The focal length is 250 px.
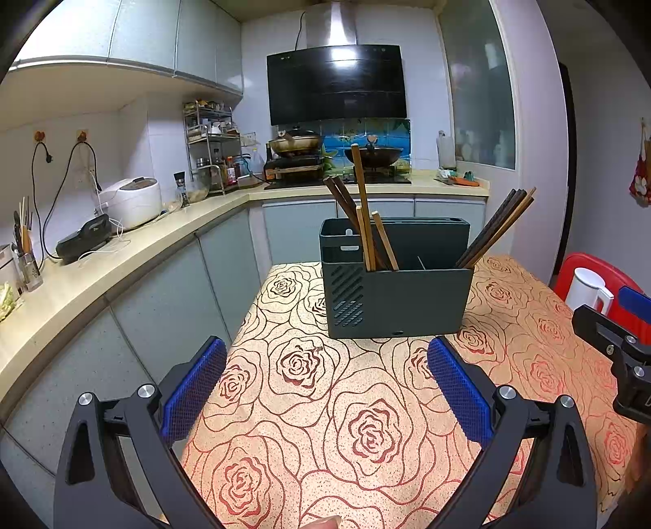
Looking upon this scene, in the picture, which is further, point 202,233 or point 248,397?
point 202,233

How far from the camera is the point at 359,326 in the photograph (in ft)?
1.162

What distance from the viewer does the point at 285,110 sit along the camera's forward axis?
132.4 cm

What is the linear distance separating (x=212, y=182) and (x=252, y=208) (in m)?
0.331

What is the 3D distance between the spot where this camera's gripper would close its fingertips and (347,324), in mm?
232

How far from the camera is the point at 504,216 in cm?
26.5

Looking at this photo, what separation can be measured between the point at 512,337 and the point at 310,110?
60.27 inches

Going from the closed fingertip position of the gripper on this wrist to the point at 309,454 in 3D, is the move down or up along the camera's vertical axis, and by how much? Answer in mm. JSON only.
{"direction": "down", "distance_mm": 153}

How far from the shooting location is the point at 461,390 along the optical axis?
7.2 cm

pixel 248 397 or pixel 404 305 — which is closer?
pixel 248 397

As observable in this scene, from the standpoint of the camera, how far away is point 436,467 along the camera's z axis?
0.557 ft

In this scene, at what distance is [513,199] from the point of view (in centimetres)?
25.8

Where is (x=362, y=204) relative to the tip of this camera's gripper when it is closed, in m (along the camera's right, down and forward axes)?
(0.038, -0.101, 0.113)

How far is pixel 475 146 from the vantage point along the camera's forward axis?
1.065 meters

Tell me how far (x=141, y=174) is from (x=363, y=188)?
1.245 m

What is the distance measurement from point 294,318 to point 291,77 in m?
1.510

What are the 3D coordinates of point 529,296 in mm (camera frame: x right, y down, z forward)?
(426, 56, 394)

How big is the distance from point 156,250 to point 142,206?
41.4 centimetres

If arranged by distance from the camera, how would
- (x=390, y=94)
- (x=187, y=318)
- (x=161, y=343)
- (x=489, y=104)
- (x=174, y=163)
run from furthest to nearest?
(x=390, y=94)
(x=174, y=163)
(x=489, y=104)
(x=187, y=318)
(x=161, y=343)

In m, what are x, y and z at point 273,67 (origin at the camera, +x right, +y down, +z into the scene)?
(-0.327, -1.283, 1.185)

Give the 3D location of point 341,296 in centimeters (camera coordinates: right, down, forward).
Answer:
(2.2, 3.5, 33.4)

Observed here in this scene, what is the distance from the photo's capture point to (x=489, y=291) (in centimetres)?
43.1

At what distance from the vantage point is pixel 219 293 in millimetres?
936

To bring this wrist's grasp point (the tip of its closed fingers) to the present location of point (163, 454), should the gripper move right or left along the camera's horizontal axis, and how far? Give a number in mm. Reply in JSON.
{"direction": "left", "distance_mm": 41}

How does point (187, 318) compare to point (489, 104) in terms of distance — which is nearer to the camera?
point (187, 318)

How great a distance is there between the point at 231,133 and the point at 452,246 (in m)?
1.572

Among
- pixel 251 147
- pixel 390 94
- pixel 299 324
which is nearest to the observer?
pixel 299 324
